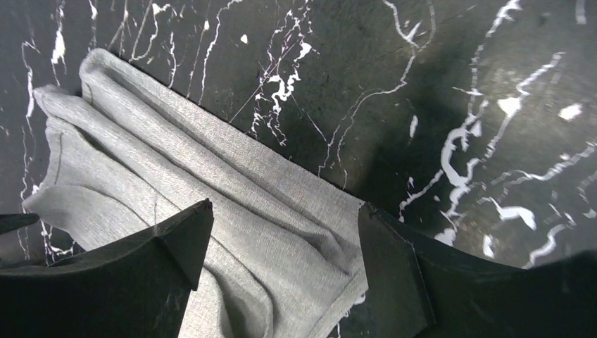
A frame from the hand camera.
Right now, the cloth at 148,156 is 11 centimetres from the gripper tips.
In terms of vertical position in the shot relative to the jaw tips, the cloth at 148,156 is further up.
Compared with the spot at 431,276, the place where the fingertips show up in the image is higher.
